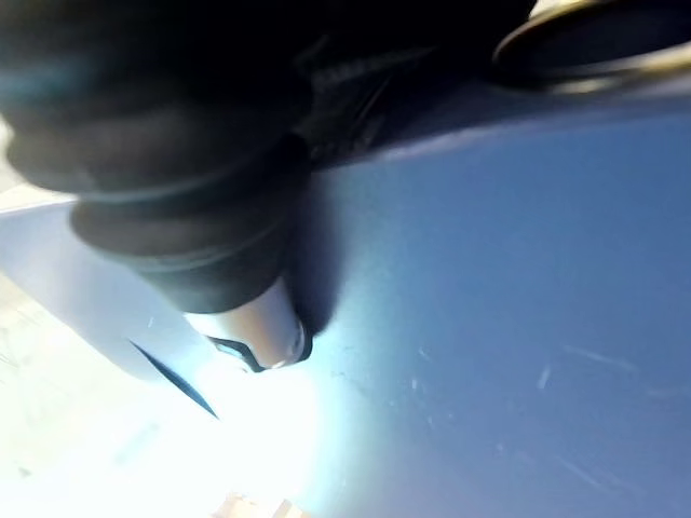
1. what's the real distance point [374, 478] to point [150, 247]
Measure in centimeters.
Somewhere around 18.2 cm.
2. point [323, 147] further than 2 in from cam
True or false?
true
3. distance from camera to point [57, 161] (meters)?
Roughly 0.064 m from the viewpoint.
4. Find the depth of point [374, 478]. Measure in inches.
Approximately 7.5 in.
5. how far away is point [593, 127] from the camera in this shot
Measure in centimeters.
The depth is 5.5 cm.
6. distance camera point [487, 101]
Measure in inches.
It's about 3.0 in away.
